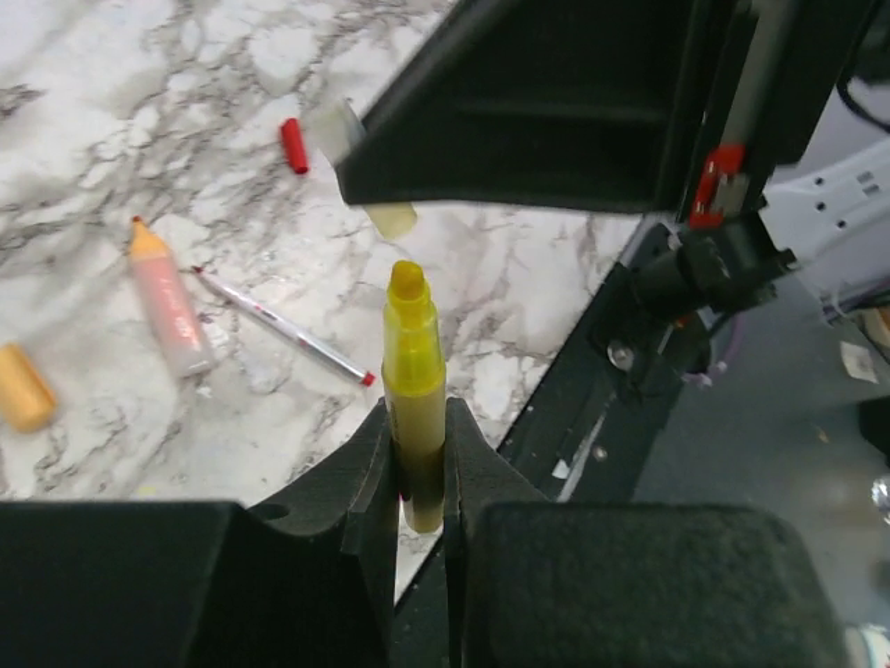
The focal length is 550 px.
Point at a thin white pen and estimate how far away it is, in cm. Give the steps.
Position in the image: (280, 323)
Edges: (192, 269), (373, 382)
Size in pixels = √((373 − 192)² + (382 − 269)²) = 213 px
Physical size ≈ 13.5 cm
Distance = focal length × physical size ÷ size in pixels = 550 × 13.5 ÷ 213 = 34.9 cm
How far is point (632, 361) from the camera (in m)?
0.508
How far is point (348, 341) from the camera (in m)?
0.381
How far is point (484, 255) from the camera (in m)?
0.468
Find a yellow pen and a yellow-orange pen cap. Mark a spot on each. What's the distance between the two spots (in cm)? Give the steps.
Yellow pen: pixel (412, 375), depth ≈ 9.0 cm
Yellow-orange pen cap: pixel (25, 395), depth ≈ 26.6 cm
Gap in the image plane ≈ 20.5 cm
Depth gap = 26.6 − 9.0 = 17.6 cm
Straight-line distance = √(gap in the image plane² + depth gap²) = √(20.5² + 17.6²) = 27.0 cm
